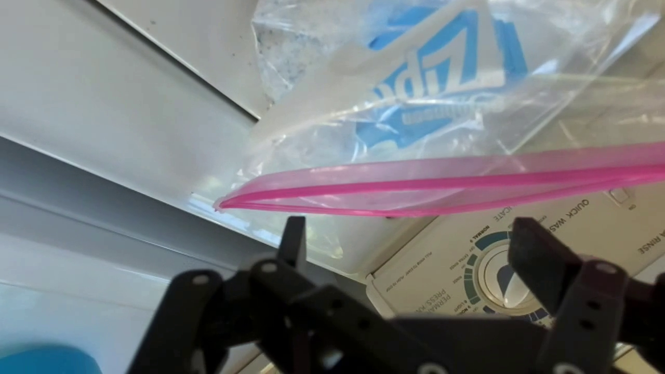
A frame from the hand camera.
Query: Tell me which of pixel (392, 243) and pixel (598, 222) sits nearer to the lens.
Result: pixel (598, 222)
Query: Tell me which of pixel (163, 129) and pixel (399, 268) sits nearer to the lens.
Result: pixel (163, 129)
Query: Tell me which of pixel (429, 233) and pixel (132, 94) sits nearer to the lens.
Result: pixel (132, 94)
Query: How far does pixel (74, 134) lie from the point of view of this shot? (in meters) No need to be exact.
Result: roughly 0.21 m
